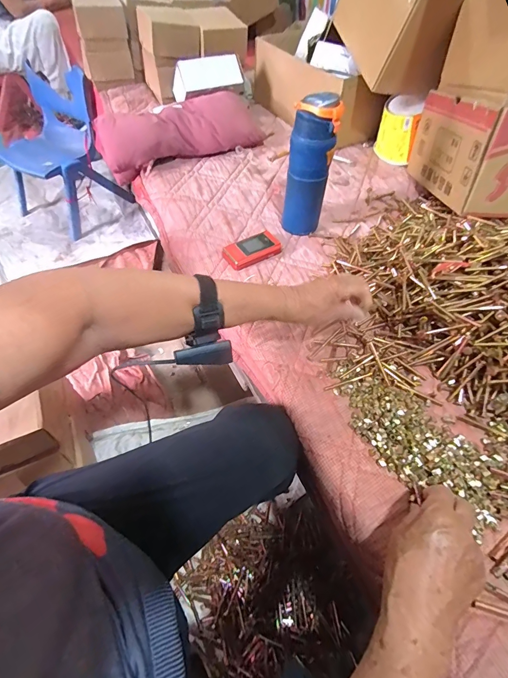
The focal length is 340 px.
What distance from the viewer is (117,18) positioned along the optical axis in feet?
3.071

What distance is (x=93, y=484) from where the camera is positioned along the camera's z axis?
16.40 inches

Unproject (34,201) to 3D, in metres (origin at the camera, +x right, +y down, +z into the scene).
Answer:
(-0.940, -0.591, 1.451)

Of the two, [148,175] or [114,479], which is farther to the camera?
[148,175]

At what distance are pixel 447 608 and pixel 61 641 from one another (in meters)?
0.299

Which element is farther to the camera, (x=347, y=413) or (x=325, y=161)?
(x=325, y=161)

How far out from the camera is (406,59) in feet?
2.204

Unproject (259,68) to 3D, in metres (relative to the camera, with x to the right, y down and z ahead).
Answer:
(0.016, -0.760, 0.959)

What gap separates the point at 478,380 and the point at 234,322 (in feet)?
1.129

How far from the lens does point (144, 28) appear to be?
37.84 inches

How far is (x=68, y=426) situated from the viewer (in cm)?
71.7

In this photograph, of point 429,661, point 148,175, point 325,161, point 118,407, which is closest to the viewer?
point 429,661

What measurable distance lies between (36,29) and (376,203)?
5.811 feet

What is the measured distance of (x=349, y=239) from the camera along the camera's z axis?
26.53 inches

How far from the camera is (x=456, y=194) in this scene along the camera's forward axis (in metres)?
0.638

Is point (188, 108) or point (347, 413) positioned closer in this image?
point (347, 413)

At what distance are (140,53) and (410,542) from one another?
1.329 m

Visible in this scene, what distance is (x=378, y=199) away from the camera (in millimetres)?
748

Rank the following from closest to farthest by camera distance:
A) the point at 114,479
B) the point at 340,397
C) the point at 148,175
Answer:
the point at 114,479 < the point at 340,397 < the point at 148,175

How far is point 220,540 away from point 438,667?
1.941 feet

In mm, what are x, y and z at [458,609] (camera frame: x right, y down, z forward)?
(170, 225, 289)

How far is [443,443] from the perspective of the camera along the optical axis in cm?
42.5

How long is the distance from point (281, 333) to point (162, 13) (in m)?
1.039
